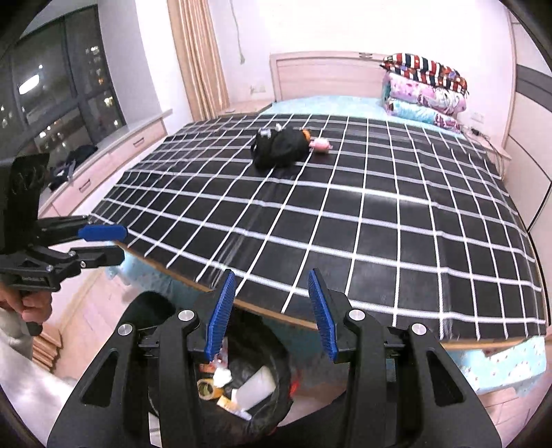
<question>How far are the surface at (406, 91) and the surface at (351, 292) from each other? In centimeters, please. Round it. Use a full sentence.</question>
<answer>The direct distance between the surface at (406, 91) and the surface at (351, 292) works out to 153 cm.</answer>
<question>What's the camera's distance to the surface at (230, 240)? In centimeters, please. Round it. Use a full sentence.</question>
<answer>From where the picture was taken, the surface at (230, 240) is about 24 cm away.</answer>
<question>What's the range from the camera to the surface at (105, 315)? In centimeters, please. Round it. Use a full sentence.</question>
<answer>Relative to the camera, the surface at (105, 315) sits at a depth of 93 cm.</answer>
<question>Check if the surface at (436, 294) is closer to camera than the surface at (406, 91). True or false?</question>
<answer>true</answer>
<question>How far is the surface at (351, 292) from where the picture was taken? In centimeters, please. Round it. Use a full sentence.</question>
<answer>The camera is separated from the surface at (351, 292) by 18 cm.</answer>
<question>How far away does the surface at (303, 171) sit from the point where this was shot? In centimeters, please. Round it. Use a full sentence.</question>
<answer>Seen from the camera, the surface at (303, 171) lies at a depth of 32 cm.</answer>
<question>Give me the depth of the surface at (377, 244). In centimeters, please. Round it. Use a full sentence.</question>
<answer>Looking through the camera, the surface at (377, 244) is about 21 cm away.</answer>
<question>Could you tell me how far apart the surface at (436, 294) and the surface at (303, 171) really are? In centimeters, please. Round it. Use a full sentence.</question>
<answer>The surface at (436, 294) and the surface at (303, 171) sit about 25 cm from each other.</answer>
